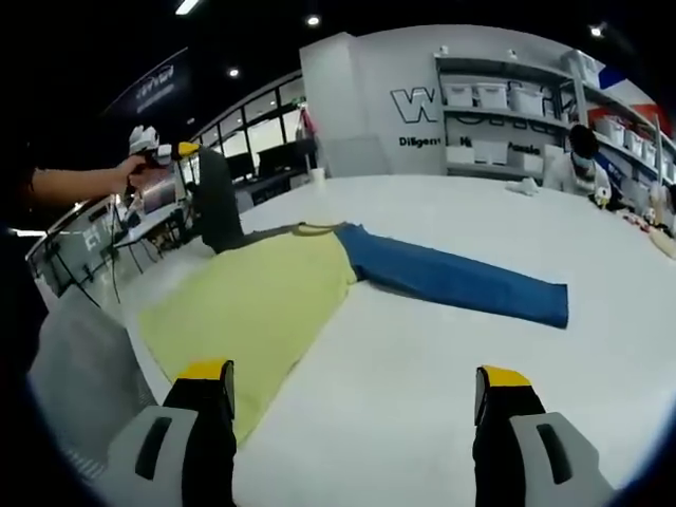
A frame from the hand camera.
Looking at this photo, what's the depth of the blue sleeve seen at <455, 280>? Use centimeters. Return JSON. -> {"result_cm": 26.8}
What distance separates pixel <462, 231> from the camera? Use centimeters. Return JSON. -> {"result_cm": 39.6}
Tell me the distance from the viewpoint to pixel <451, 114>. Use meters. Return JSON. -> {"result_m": 1.912}
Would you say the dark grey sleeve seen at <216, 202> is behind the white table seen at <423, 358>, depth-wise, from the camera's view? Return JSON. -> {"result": true}
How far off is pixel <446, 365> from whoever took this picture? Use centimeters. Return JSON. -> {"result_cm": 17.1}
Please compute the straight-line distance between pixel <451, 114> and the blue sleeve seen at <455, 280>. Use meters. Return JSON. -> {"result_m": 2.572}
